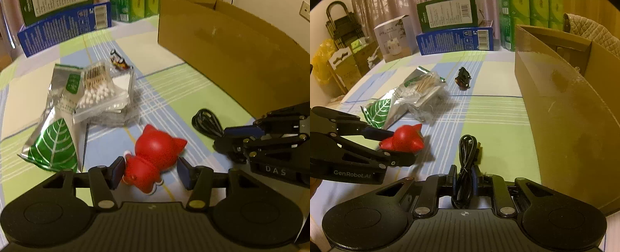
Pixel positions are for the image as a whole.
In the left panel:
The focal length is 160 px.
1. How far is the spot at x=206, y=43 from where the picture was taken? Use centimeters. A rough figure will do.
~23 cm
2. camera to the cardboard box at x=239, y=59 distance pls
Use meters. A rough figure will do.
~0.20 m
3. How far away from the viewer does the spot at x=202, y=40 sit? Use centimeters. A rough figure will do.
~24 cm
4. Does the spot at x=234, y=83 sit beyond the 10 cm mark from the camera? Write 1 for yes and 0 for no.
1
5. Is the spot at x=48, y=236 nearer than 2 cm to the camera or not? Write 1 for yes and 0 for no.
0
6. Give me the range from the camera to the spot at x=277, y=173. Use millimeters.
~93 mm
